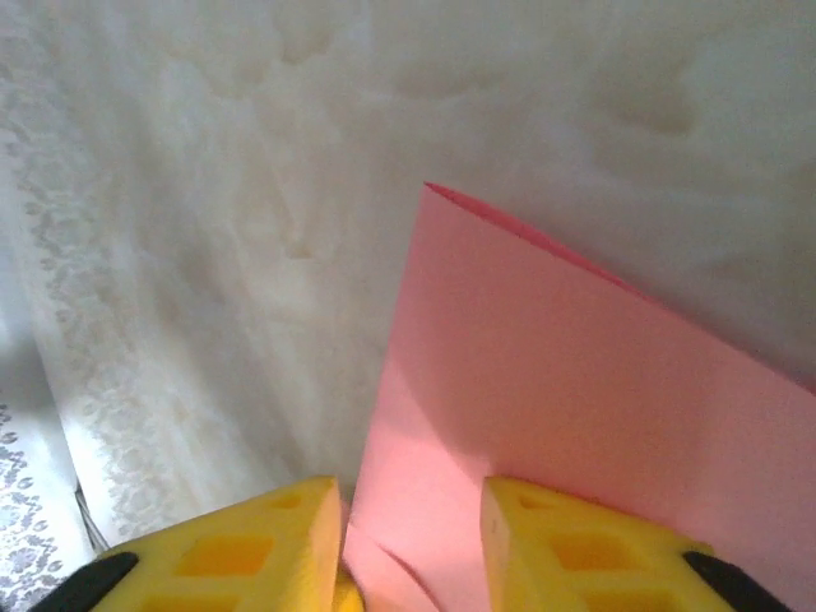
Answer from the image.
(1) If the end effector should aim straight at the pink paper at (x=533, y=370), what in-plane move is needed? Round it.
Solution: Right by 0.02 meters, then up by 0.03 meters
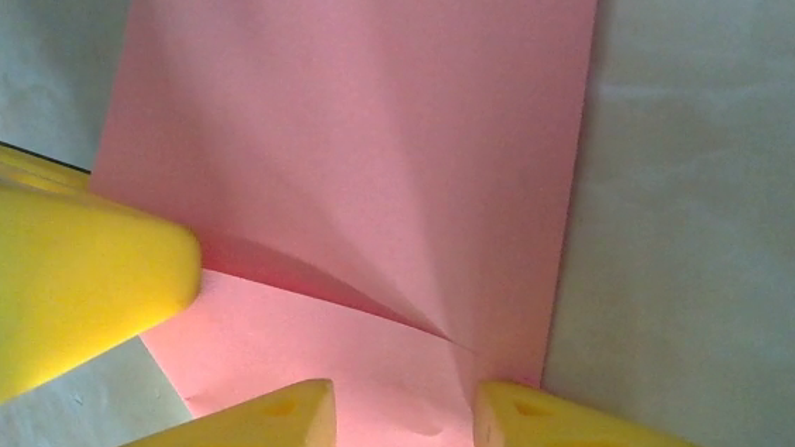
(2) If the end effector should aim straight at the pink sheet at (x=351, y=79), what in-plane move is needed? Round it.
Solution: Left by 0.01 meters, then up by 0.05 meters
